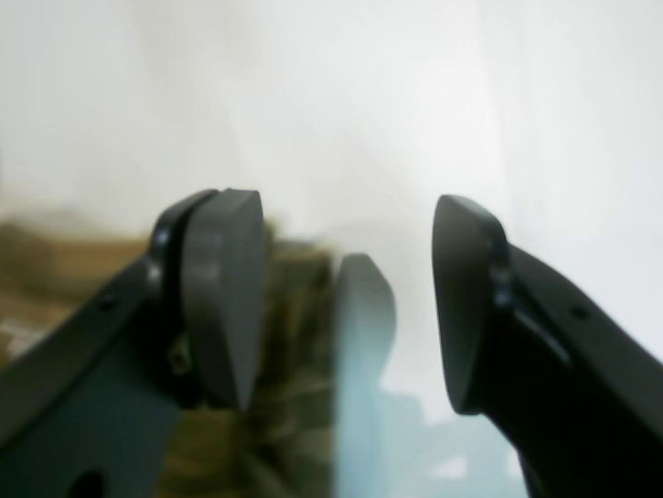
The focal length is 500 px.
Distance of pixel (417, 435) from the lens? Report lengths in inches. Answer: Roughly 7.1 inches.
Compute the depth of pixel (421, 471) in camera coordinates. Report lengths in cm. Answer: 18.0 centimeters, roughly.
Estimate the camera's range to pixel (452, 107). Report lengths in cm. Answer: Roughly 17.1 centimeters from the viewpoint.
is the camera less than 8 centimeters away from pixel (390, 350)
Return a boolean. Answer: false
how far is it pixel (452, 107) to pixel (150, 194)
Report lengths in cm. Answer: My estimate is 12.5 centimeters.
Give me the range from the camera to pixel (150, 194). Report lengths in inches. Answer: Approximately 8.3 inches.
